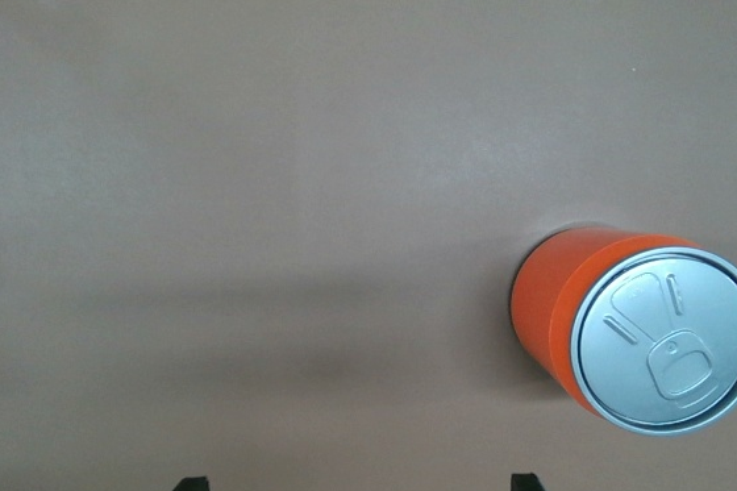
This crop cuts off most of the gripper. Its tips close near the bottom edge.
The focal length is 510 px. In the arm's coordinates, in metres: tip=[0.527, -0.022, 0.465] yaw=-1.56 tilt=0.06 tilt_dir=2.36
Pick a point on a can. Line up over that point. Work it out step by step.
Can: at (645, 324)
Spot straight below the gripper: (399, 284)
Gap right in the picture: about 0.212 m
Gap up in the picture: about -0.009 m
Picture right, in the arm's axes = (cos(yaw), sin(yaw)) = (cos(-1.56), sin(-1.56)) = (0.011, -1.000)
Picture up, in the arm's axes = (-sin(yaw), cos(yaw)) = (1.000, 0.011)
Move = gap right * picture right + gap up * picture up = 0.212 * (0.011, -1.000) + (-0.009) * (1.000, 0.011) = (-0.007, -0.212) m
Goal = tip + move = (0.527, -0.022) + (-0.007, -0.212) = (0.520, -0.234) m
Length of the move = sqrt((-0.007)^2 + (-0.212)^2) = 0.212 m
Lined up before moving (within 0.02 m)? 0.212 >= 0.02, so no
